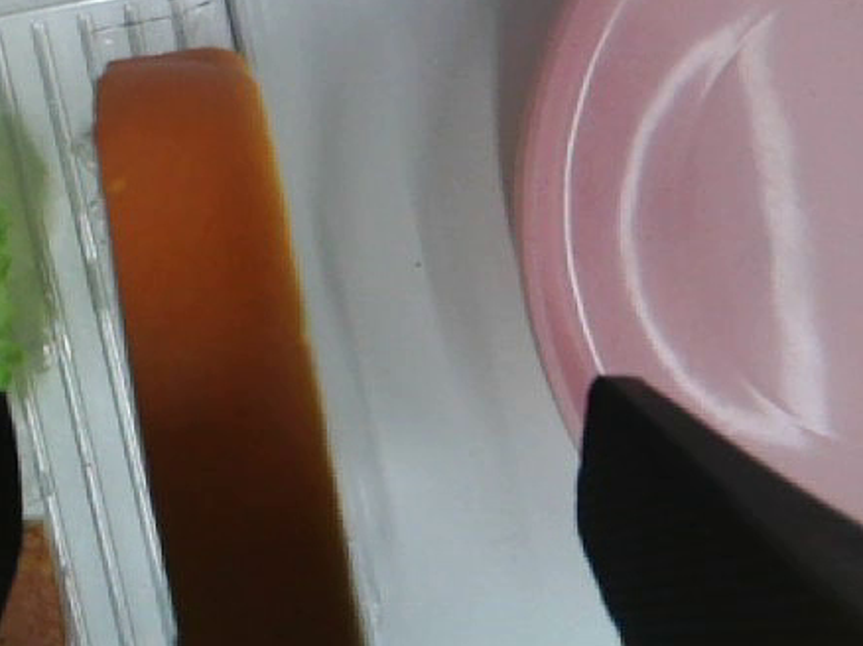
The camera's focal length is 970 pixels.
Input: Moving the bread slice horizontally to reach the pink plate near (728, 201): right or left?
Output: right
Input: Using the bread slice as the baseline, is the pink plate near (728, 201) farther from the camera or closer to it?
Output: farther
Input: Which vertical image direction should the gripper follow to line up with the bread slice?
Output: up
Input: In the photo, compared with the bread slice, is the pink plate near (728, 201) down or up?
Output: up
